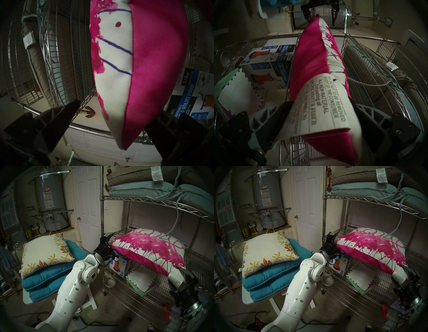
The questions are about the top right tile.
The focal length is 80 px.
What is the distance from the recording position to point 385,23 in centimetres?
173.4

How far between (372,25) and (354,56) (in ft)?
9.823

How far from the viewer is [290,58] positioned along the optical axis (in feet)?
1.389

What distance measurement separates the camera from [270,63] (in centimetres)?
41.2

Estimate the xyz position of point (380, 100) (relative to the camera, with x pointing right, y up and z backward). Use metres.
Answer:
(0.284, -0.093, -0.351)

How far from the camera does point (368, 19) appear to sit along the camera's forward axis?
6.132 ft

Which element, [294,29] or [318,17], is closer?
[318,17]

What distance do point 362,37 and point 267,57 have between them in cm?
70.7

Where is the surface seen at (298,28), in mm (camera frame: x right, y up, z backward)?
(-554, 1343, -1943)

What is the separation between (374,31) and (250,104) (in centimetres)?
346.3

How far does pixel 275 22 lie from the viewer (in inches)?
62.04

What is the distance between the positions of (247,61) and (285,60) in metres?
0.239

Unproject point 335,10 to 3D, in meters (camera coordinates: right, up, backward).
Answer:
(0.061, 0.280, -0.286)

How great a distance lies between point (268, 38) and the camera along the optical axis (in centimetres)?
53.6

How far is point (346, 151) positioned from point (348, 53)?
661mm

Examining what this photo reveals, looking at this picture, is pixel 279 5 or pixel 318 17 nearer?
pixel 318 17

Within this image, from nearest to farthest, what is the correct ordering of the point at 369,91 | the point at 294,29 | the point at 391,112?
the point at 391,112 < the point at 369,91 < the point at 294,29

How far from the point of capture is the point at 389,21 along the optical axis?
1.650 metres

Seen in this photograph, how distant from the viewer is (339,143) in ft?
0.190

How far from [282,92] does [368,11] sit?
319.9cm

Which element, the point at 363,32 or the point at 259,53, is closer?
the point at 259,53

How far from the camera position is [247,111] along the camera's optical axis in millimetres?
392

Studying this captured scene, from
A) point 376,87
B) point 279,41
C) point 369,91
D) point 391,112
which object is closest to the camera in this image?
point 391,112
